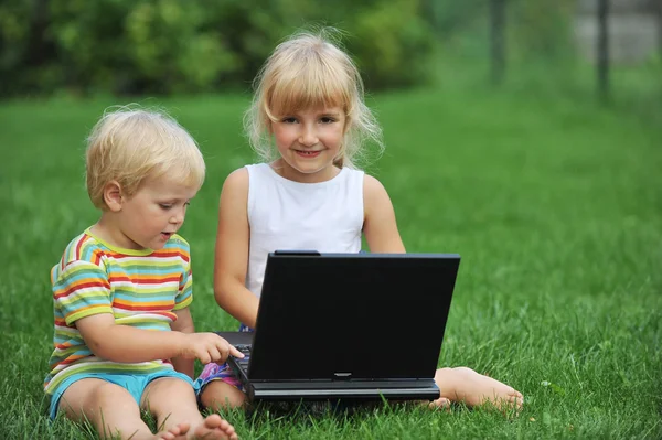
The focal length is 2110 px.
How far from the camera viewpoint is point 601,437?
20.3 feet

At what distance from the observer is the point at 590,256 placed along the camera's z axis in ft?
42.1

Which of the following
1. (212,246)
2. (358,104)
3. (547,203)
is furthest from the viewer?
(547,203)

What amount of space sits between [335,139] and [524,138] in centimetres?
1730

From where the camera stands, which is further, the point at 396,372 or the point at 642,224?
the point at 642,224

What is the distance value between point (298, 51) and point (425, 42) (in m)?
35.4

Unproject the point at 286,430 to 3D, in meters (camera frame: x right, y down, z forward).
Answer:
(-0.13, 0.62, 6.25)

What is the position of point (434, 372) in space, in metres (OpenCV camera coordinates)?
(0.32, 0.47, 6.50)

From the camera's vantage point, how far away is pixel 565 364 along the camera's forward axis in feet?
25.5

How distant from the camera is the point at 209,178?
692 inches

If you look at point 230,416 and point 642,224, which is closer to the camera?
point 230,416

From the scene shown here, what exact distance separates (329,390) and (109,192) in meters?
0.94

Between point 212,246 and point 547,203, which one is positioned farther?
point 547,203

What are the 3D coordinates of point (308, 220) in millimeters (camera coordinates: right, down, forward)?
(-79, 0, 7384)

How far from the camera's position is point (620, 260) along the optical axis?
1241cm

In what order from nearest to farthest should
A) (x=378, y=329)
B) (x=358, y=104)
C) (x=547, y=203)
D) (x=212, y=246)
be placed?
(x=378, y=329) < (x=358, y=104) < (x=212, y=246) < (x=547, y=203)

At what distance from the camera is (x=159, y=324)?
264 inches

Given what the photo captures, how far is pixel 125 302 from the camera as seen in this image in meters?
6.55

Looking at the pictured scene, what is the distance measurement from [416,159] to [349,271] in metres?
15.7

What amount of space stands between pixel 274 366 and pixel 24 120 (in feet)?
64.4

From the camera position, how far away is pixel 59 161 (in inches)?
772

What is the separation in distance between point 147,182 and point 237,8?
99.6 feet

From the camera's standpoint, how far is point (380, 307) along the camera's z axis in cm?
610
